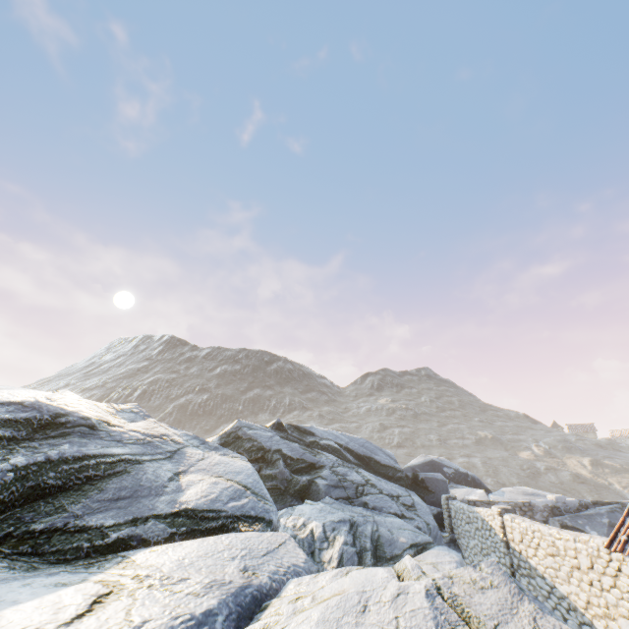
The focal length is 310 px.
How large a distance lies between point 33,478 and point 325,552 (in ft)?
24.5

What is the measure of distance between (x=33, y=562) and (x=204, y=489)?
389cm

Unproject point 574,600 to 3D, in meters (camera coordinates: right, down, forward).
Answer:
(7.30, 8.04, 8.83)

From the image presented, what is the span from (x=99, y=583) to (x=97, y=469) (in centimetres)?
437

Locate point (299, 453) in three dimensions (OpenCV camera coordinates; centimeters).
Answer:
(-83, 759, 1716)

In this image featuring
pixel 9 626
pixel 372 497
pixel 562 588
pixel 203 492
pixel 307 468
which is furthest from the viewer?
pixel 307 468

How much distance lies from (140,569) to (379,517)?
955 cm

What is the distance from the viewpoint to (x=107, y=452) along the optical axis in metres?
8.54

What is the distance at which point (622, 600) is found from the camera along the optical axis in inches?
289

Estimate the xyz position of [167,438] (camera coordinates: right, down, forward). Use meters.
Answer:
(-5.34, 4.52, 11.44)

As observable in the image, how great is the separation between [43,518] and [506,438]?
3370 inches

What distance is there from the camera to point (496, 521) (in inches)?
491

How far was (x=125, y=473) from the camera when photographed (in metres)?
8.31

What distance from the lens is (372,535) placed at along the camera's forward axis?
10.3 metres

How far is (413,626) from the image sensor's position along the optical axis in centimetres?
314

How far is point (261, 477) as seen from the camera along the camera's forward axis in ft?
52.2

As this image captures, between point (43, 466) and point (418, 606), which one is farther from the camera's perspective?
point (43, 466)

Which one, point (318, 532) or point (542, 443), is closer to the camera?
point (318, 532)

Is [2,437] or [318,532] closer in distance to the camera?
[2,437]

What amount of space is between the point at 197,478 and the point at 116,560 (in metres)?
3.96

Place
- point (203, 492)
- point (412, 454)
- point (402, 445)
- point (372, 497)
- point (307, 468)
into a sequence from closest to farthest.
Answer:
point (203, 492), point (372, 497), point (307, 468), point (412, 454), point (402, 445)

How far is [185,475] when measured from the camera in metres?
9.27

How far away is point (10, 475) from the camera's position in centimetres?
633
